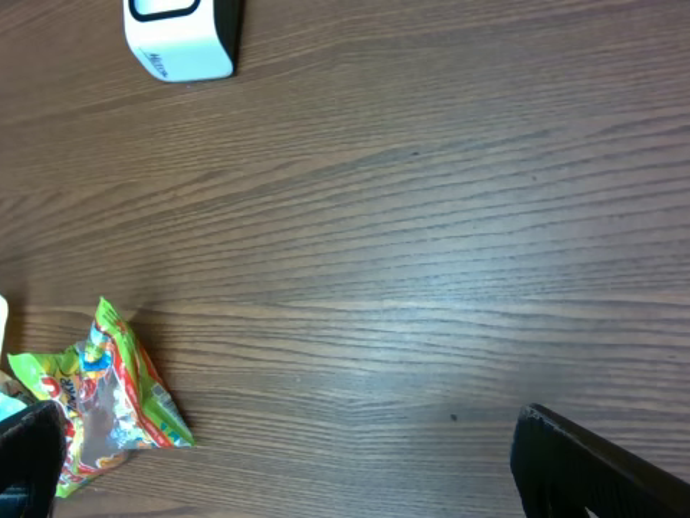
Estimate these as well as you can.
Q: With col = int(2 * x / width), which index would the candy bag near (109, 396) get, column 0 or column 1?
A: column 0
Q: If air were blown at the candy bag near (109, 396) from the photo's middle outward, which way would the candy bag near (109, 396) be pushed, right or left?
A: left
